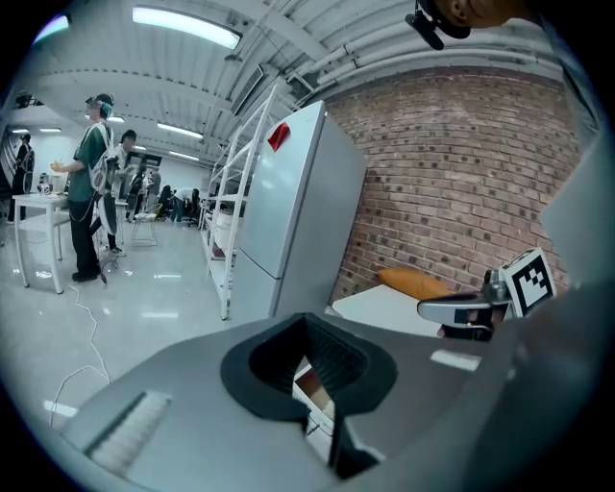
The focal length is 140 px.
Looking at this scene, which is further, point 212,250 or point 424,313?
point 212,250

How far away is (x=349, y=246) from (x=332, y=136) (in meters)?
0.716

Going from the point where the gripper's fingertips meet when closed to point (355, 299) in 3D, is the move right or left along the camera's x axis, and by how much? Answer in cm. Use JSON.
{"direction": "right", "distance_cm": 16.7}

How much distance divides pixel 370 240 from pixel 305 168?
64.3cm

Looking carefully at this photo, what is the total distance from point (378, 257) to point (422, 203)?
1.399 ft

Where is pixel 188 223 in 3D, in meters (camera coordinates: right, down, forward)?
(-3.712, -0.684, 3.956)

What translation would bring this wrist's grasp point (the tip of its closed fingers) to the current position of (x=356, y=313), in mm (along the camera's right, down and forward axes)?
(141, 144, 267)

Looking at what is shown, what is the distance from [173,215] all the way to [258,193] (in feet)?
16.120

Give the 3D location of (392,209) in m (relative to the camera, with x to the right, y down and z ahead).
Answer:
(0.562, -0.219, 0.823)

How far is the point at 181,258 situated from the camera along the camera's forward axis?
1.813 meters

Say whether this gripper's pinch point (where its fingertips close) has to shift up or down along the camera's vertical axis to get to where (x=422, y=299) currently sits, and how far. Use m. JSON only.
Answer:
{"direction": "down", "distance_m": 0.201}

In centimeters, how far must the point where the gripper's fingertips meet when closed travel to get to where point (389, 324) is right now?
38.3

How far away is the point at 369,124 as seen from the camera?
3.077 feet

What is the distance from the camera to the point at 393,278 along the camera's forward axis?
646 mm

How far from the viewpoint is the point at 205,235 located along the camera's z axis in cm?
262.0

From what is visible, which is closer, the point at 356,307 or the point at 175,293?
the point at 356,307

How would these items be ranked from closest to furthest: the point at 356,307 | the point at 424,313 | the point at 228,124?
the point at 424,313 < the point at 356,307 < the point at 228,124

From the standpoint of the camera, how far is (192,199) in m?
3.903

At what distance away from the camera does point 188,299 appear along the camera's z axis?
1.121 metres

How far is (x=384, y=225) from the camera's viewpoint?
0.856 metres

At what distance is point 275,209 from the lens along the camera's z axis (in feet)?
2.115

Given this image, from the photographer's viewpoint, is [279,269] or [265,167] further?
[265,167]

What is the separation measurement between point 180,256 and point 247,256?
1.913m

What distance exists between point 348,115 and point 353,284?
1.533m

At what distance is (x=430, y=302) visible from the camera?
16.4cm

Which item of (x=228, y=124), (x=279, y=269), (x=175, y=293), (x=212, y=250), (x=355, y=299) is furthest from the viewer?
(x=228, y=124)

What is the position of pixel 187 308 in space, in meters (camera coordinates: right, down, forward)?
(-1.011, 0.564, 1.007)
